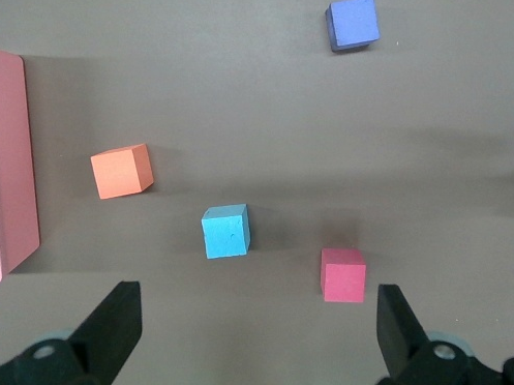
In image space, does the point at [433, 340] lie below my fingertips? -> Yep
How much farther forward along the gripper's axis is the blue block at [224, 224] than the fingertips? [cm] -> 39.7
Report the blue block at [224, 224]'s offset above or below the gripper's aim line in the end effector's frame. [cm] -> down: 9.0
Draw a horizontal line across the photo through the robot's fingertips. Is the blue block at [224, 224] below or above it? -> Above
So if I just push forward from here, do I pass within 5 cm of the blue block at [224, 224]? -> Nope
